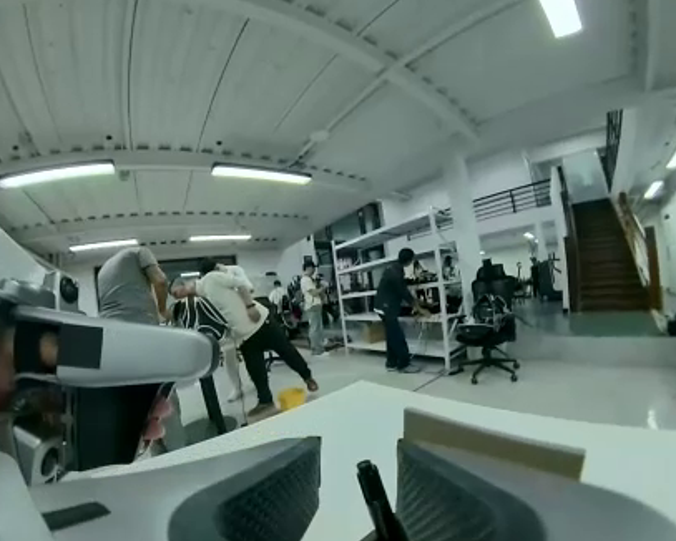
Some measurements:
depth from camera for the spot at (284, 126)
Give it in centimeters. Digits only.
264.6
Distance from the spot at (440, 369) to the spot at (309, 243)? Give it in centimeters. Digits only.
399.8
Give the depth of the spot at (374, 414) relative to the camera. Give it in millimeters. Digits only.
424
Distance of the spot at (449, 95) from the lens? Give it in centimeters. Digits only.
224.9
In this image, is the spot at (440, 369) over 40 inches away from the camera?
Yes.
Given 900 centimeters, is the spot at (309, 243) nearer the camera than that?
Yes.
